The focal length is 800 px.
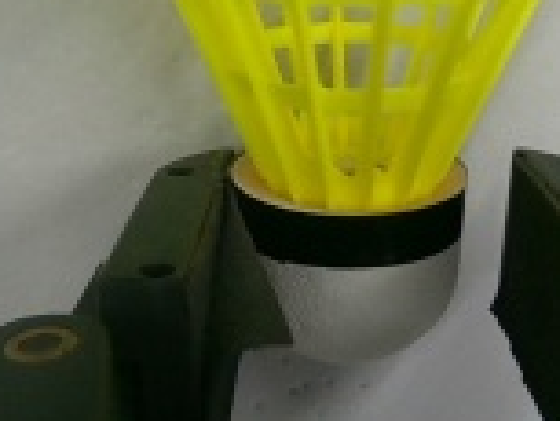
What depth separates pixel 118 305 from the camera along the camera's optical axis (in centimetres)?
6.5

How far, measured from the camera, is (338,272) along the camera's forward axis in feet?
0.262

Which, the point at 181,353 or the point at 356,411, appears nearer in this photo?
the point at 181,353

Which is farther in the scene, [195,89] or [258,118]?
[195,89]

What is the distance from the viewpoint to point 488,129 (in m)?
0.112

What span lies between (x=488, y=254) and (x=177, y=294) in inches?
2.52

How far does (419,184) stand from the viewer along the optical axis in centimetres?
8.0

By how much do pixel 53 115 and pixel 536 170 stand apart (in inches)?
2.29

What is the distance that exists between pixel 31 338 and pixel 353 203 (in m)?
0.033

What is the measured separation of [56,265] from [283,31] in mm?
49

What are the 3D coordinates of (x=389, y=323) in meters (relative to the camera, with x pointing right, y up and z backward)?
(0.011, -0.012, -0.081)

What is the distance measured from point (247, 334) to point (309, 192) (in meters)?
0.016

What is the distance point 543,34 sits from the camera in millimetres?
112

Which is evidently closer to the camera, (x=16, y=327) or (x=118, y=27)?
(x=16, y=327)

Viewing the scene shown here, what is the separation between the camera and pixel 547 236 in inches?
3.19

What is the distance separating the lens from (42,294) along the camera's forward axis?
0.103m

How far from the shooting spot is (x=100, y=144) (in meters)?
0.102

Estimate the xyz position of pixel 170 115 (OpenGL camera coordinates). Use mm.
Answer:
(-14, 12, -103)

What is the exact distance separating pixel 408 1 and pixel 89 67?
4.8cm

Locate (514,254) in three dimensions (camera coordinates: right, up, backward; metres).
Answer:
(0.027, -0.005, -0.091)

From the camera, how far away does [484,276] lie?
11.5 cm
